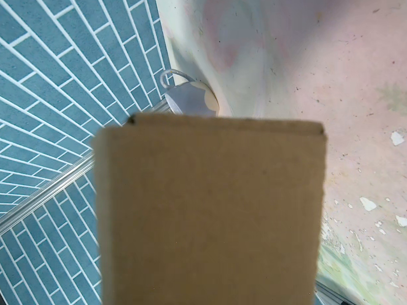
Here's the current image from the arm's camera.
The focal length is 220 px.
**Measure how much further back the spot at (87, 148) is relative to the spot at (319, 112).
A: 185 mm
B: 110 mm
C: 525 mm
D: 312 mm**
C

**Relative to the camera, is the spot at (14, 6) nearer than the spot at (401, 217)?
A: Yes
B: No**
B

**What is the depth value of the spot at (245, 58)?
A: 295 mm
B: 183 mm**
A

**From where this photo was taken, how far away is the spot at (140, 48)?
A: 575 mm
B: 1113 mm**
A

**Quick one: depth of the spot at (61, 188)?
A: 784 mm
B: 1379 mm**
A

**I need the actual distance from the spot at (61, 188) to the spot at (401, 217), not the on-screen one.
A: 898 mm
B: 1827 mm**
A

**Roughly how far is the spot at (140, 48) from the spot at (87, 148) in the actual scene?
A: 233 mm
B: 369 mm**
B

